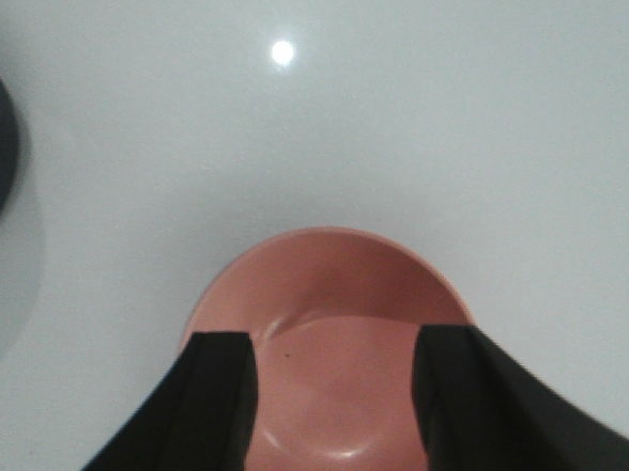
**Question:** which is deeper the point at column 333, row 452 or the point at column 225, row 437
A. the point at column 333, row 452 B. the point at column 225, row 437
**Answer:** A. the point at column 333, row 452

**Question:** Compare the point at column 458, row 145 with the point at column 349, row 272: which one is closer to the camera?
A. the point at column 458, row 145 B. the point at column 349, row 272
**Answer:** B. the point at column 349, row 272

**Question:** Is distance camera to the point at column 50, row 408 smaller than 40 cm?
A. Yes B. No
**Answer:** A. Yes

